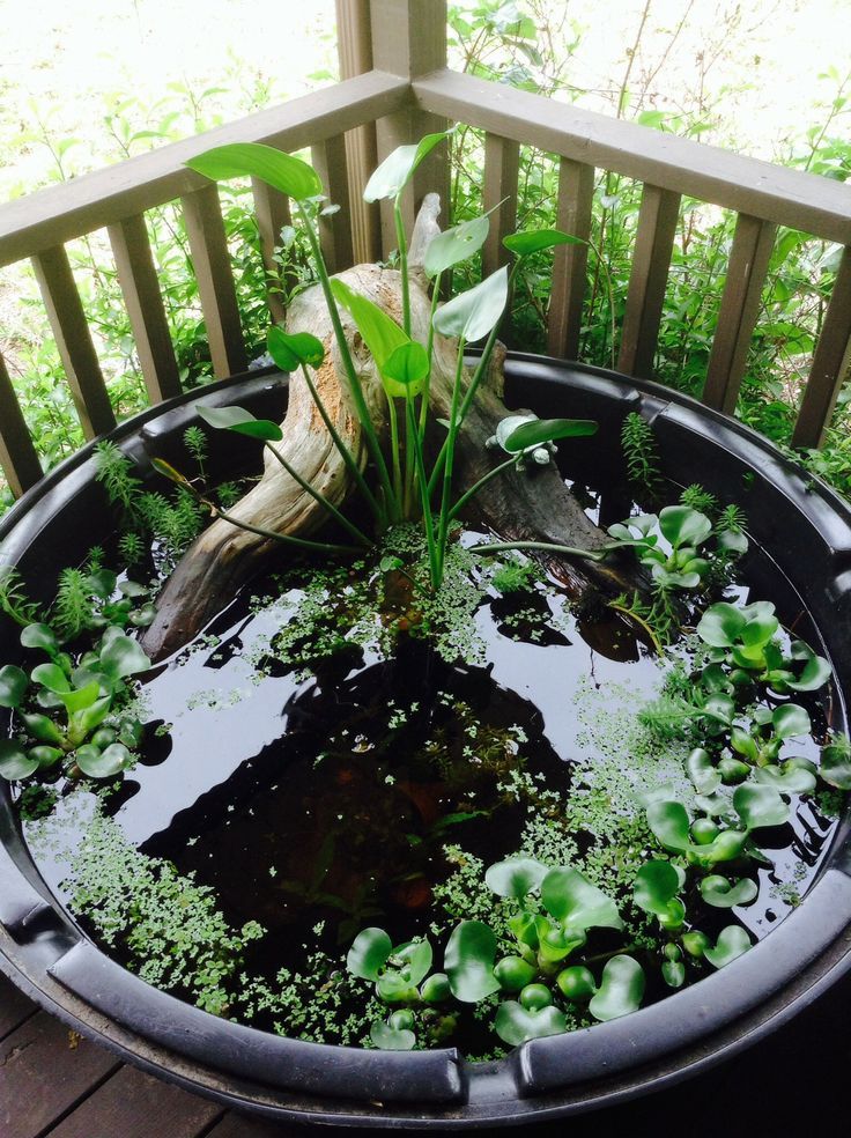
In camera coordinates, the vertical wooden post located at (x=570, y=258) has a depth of 2.32 meters.
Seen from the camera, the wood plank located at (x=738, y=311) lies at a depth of 2.18 meters.
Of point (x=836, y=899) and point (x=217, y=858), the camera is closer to point (x=836, y=899).
